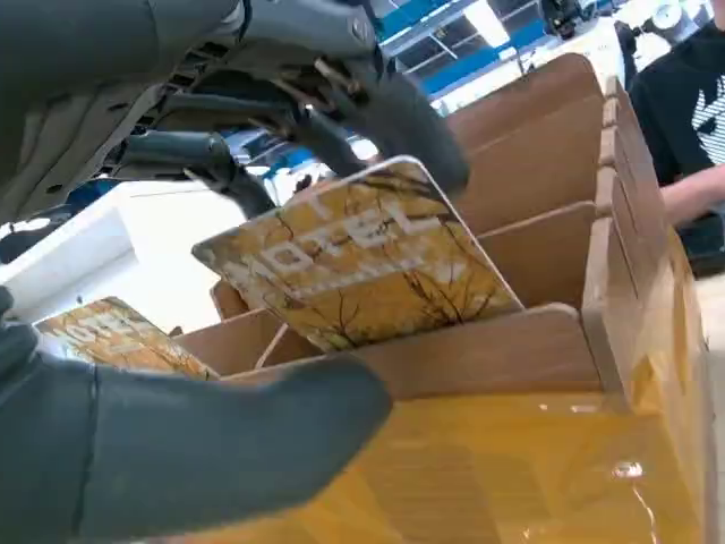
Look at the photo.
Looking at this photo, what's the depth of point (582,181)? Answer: 17.5 cm
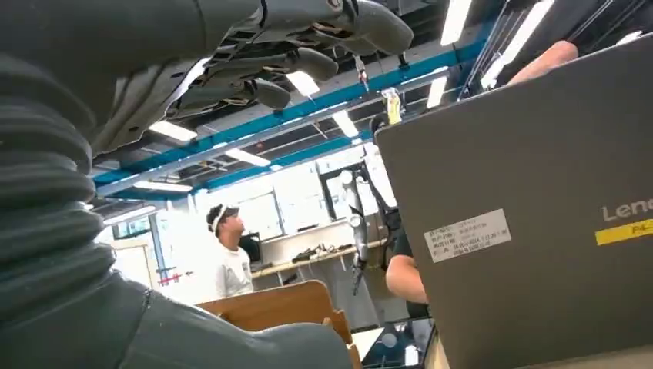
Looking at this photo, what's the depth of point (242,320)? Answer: 26.1 cm
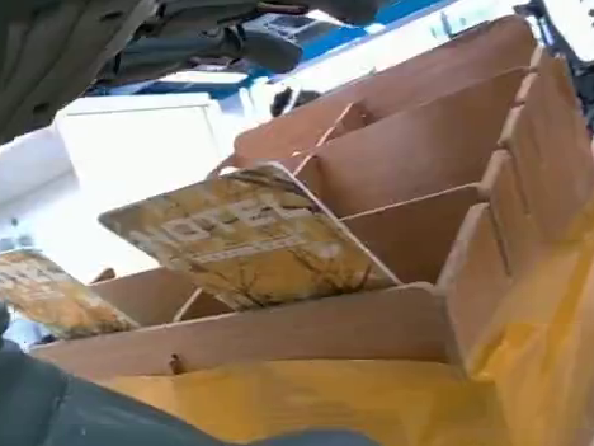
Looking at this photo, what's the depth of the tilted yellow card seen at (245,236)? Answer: 12.2 cm
